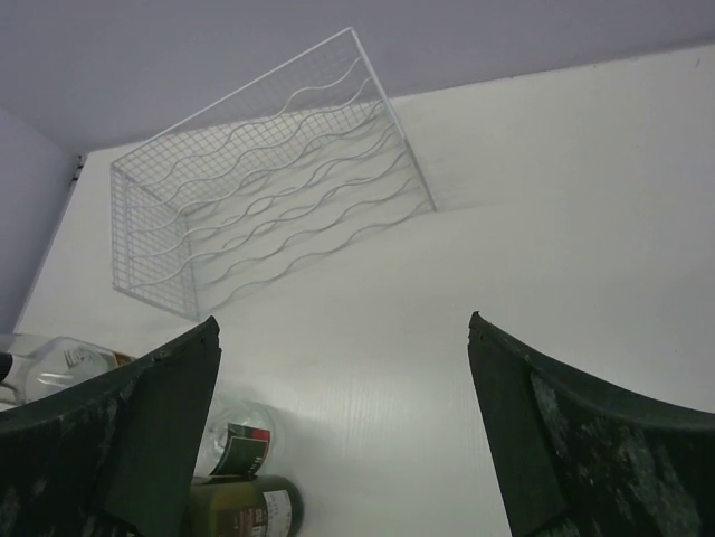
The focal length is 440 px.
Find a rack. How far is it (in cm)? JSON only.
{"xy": [296, 165], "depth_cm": 67.1}
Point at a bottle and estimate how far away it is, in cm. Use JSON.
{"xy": [227, 506], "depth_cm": 35.7}
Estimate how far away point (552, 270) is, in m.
0.482
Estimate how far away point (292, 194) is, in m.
0.651
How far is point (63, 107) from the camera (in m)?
0.787
